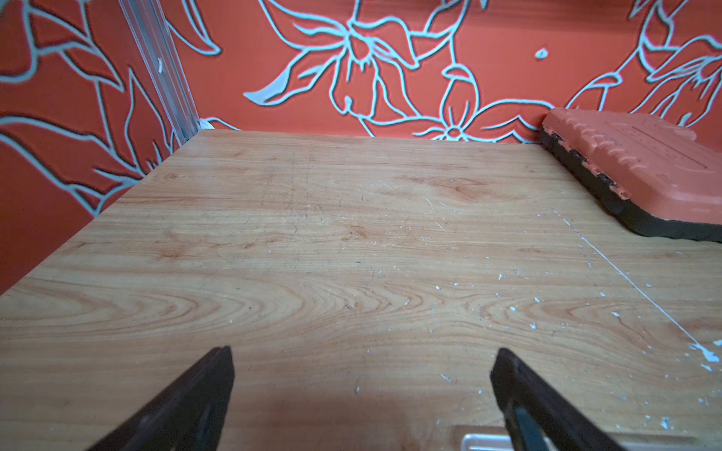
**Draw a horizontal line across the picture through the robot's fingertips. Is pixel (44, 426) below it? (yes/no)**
Yes.

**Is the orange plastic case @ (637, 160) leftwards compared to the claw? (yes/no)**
No.

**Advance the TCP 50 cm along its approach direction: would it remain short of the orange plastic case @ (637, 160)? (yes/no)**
No.

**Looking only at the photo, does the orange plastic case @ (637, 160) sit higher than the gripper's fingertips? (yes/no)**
Yes.

